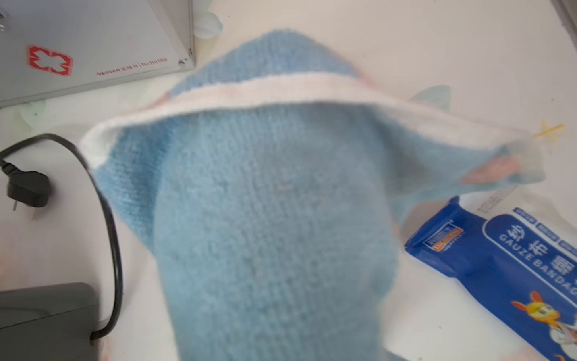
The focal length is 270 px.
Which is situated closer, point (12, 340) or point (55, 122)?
point (12, 340)

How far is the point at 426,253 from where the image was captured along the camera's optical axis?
213 mm

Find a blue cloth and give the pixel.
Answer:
(271, 225)

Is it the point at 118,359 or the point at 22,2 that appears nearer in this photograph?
the point at 22,2

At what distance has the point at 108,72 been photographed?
0.837ft

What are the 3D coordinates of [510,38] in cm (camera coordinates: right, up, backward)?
(19.3, 11.8, -27.5)

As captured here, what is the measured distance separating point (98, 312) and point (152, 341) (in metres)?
0.057

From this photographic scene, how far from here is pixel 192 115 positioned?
6.5 cm

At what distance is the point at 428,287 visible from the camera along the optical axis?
22.5cm

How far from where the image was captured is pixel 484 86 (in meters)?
0.265

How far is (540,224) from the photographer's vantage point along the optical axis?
0.195 m

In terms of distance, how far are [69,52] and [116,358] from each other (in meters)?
0.260

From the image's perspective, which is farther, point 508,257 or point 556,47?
point 556,47

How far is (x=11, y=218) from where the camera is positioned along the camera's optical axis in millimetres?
240

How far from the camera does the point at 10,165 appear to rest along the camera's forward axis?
0.232m

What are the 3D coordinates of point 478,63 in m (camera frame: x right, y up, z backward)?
(0.165, 0.096, -0.270)

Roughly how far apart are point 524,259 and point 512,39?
0.621 feet

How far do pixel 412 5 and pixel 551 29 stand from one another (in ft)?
0.372
